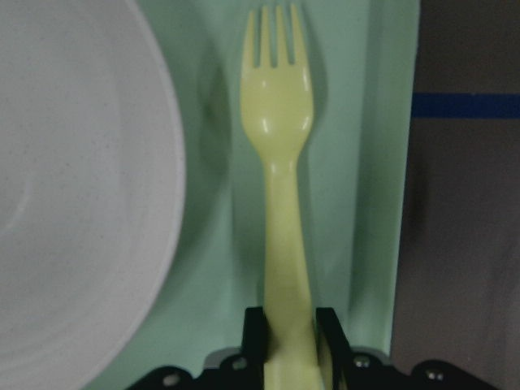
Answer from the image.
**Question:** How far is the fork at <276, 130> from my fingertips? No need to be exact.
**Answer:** about 9 cm

